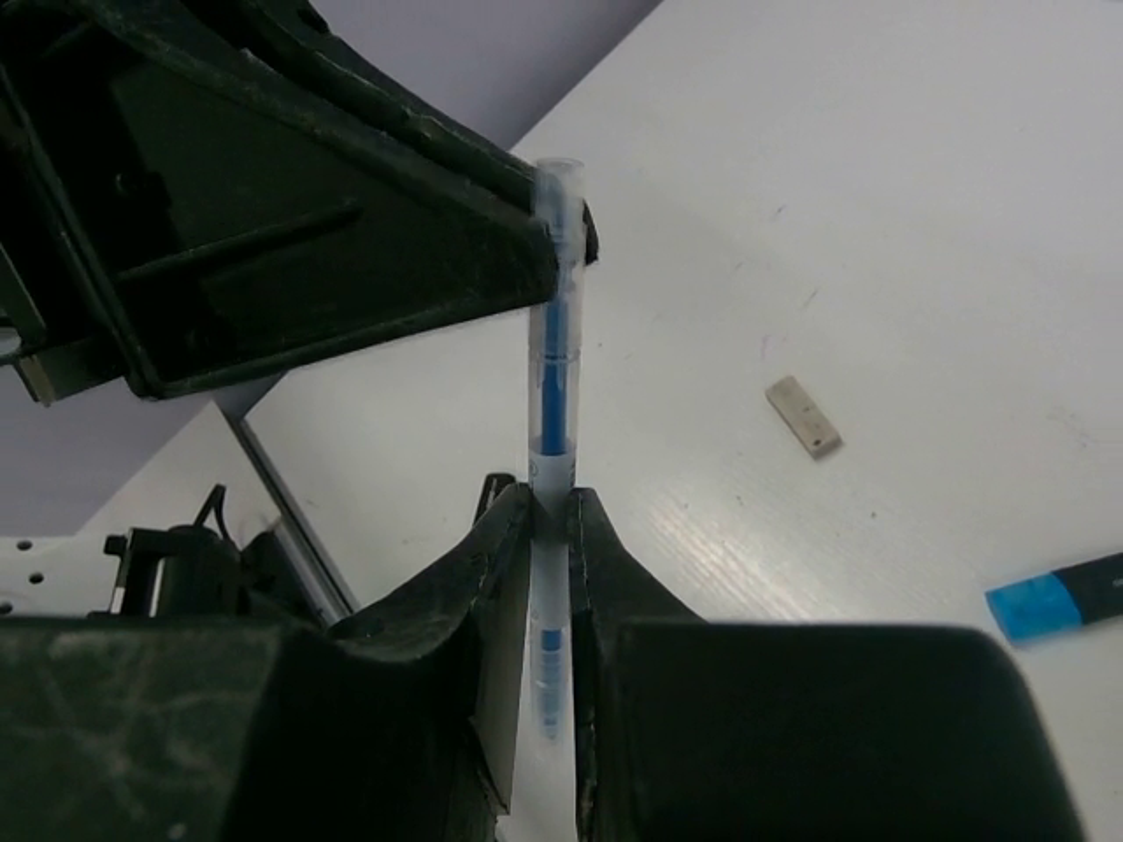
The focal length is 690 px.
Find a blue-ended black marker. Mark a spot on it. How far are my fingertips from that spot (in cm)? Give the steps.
Where the fingertips would meet: pixel (549, 504), depth ≈ 14.9 cm
Blue-ended black marker: pixel (1081, 595), depth ≈ 32.0 cm
Ahead = object depth - fingertip depth = 32.0 - 14.9 = 17.1 cm
Right of the fingertips ≈ 24.4 cm
Down from the fingertips ≈ 6.6 cm
Distance = √(ahead² + right² + down²) = √(17.1² + 24.4² + 6.6²) = 30.5 cm
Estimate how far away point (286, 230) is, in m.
0.123
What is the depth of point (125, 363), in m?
0.135
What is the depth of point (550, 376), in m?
0.131
